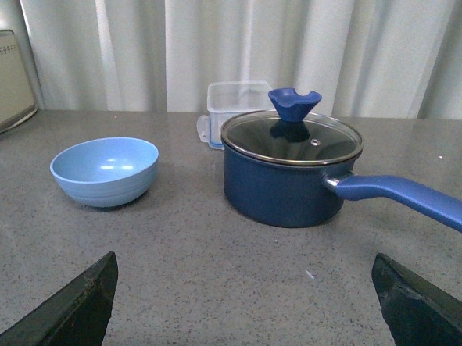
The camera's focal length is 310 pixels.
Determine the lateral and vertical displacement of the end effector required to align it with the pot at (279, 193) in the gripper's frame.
6.3 cm to the right, 10.1 cm down
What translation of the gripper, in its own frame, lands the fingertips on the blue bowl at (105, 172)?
16.5 cm to the left, 13.3 cm down, 33.0 cm forward
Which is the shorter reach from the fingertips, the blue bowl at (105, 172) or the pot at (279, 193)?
the pot
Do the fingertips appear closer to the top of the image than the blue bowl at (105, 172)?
no
